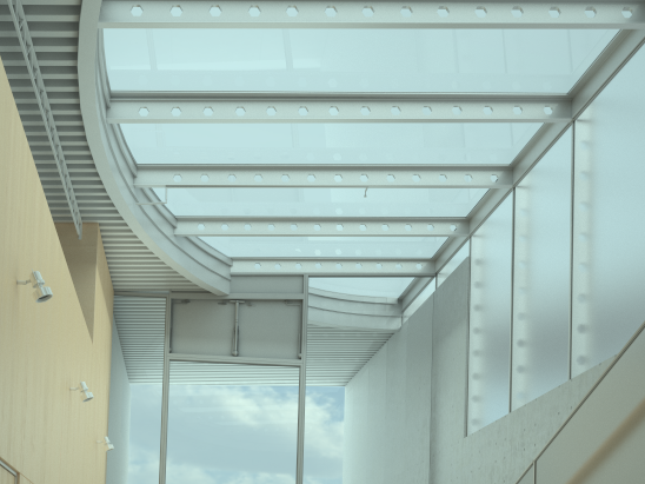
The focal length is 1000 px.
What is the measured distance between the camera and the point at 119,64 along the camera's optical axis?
9.55m

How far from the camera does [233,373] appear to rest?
14570mm

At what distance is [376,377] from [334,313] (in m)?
1.11

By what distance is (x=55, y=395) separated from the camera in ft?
26.5

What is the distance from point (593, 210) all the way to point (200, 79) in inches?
149

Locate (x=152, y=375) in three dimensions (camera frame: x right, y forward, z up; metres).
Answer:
(-2.44, 14.40, -1.84)

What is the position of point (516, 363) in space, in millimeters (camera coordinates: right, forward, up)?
(2164, 11440, -1337)

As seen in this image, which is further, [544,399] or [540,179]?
[540,179]

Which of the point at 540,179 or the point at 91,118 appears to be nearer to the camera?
the point at 91,118

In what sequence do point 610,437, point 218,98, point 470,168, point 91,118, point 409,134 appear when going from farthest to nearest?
point 470,168 > point 409,134 > point 218,98 > point 91,118 > point 610,437

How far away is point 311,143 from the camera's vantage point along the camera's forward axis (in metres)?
11.4

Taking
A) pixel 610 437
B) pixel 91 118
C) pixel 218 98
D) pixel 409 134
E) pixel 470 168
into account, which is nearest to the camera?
pixel 610 437

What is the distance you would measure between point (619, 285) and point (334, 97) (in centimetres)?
327

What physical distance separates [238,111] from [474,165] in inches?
121

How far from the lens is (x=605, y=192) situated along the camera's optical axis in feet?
31.7

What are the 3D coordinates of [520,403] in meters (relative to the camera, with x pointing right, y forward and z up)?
(2.18, 11.11, -1.73)

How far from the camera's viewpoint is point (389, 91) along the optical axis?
10396mm

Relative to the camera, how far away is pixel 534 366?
1083 cm

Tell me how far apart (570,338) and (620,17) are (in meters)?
2.76

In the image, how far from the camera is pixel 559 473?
5583 millimetres

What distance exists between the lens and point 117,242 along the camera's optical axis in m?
12.7

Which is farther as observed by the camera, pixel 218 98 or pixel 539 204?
pixel 539 204

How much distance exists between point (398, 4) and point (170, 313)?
705cm
